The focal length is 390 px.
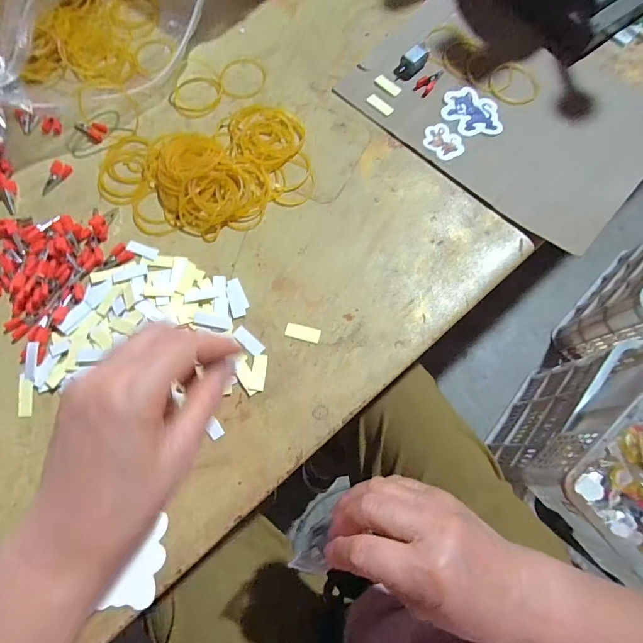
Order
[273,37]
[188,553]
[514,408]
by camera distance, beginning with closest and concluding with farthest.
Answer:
[188,553], [273,37], [514,408]

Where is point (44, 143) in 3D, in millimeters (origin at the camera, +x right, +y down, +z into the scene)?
(-262, -168, 368)

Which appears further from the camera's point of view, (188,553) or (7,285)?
(7,285)

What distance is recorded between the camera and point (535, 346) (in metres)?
1.087

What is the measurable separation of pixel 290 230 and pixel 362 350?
0.123 m

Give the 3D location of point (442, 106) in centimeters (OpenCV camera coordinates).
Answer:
(11.9, -21.0, 38.1)

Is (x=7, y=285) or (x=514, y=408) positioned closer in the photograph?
(x=7, y=285)

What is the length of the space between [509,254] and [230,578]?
393 mm

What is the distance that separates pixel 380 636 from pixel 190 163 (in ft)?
1.456

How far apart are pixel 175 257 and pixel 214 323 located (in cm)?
7.2

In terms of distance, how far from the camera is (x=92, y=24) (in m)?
0.401

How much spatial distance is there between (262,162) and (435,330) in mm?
217

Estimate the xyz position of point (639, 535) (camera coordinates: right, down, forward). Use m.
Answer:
(0.518, 0.348, 0.634)

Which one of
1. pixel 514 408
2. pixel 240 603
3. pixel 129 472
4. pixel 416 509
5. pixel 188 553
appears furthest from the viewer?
pixel 514 408

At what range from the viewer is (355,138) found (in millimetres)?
371

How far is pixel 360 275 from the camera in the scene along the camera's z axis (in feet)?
1.088

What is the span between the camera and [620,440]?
2.182 ft

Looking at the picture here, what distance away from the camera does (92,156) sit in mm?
365

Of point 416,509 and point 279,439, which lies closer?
point 416,509

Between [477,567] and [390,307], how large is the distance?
0.608 feet

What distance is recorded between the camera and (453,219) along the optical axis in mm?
347

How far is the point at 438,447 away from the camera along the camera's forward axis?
412 mm

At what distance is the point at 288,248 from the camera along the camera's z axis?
33.6 cm
